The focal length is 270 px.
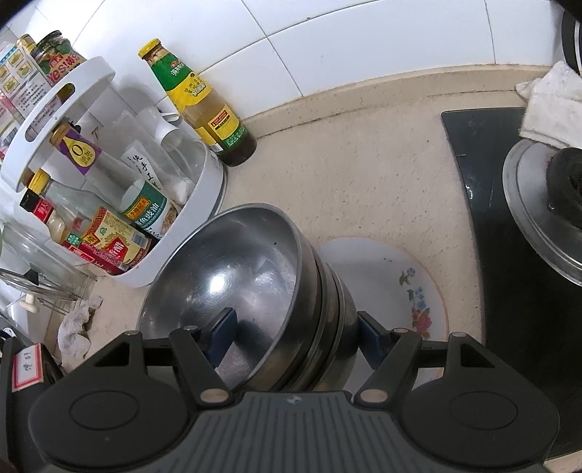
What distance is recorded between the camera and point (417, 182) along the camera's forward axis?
0.253m

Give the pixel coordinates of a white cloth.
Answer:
(549, 110)

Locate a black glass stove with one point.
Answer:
[483,204]

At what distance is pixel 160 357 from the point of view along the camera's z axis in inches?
3.24

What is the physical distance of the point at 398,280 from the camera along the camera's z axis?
186 mm

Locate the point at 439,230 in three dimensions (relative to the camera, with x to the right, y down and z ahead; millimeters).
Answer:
(131, -17, 218)

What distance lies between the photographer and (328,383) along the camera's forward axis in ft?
0.332

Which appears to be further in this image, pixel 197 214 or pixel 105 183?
pixel 197 214

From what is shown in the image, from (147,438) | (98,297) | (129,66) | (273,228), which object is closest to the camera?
(147,438)

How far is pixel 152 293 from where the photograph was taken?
0.153 metres

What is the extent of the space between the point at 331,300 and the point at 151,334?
0.111 metres

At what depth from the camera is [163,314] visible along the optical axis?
15.3 cm

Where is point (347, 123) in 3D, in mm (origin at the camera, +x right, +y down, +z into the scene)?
(76, -177, 350)

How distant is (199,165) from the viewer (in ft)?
1.254

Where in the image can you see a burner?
[545,211]

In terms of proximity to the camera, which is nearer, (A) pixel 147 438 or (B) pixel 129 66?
(A) pixel 147 438

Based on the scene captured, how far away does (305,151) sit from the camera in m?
0.359

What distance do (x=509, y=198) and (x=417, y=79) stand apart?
0.698 ft

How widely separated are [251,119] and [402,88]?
0.244 meters

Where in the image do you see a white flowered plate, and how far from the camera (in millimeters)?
(399, 284), 185 millimeters

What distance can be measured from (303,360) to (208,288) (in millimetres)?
93
